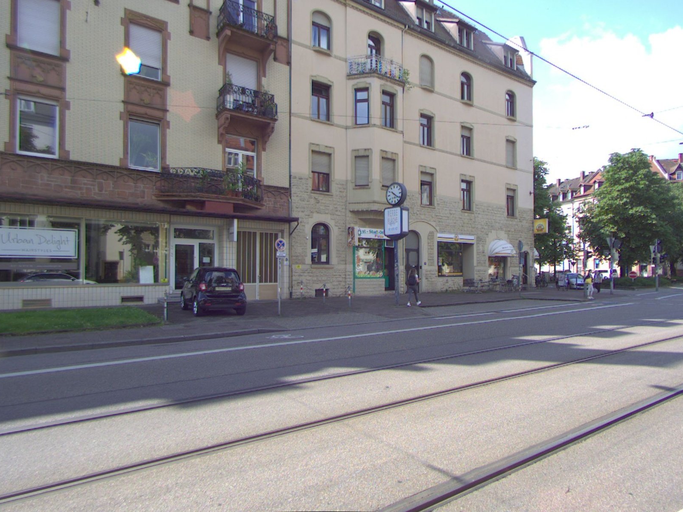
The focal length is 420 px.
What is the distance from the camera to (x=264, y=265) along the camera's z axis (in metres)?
19.4

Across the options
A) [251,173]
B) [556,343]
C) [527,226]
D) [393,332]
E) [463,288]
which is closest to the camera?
[556,343]

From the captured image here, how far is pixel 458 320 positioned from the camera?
13046mm

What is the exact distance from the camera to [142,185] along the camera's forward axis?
16137 millimetres

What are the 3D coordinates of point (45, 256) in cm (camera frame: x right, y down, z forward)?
(-1226, 1, 1704)

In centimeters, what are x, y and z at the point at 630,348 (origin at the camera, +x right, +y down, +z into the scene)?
(529, 164, 785)

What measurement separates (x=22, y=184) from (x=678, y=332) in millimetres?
19510

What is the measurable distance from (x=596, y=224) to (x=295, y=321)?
43.5m

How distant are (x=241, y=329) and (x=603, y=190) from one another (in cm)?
4564

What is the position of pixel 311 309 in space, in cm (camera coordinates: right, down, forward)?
(-106, 185, 1493)

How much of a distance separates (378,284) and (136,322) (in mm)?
14317

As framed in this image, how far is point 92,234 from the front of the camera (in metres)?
19.3

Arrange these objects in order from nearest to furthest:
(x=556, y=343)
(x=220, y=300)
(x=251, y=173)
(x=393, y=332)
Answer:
(x=556, y=343) → (x=393, y=332) → (x=220, y=300) → (x=251, y=173)

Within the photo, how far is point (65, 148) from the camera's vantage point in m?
14.7

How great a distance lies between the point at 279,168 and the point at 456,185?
12.8m

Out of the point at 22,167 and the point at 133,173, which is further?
the point at 133,173

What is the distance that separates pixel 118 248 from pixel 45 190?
6.55 meters

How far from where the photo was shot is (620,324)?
37.8 ft

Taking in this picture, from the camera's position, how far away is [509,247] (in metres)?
28.8

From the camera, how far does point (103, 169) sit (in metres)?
15.3

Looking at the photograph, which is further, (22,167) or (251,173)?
(251,173)

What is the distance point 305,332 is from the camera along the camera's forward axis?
10759 millimetres

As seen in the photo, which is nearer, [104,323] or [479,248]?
[104,323]
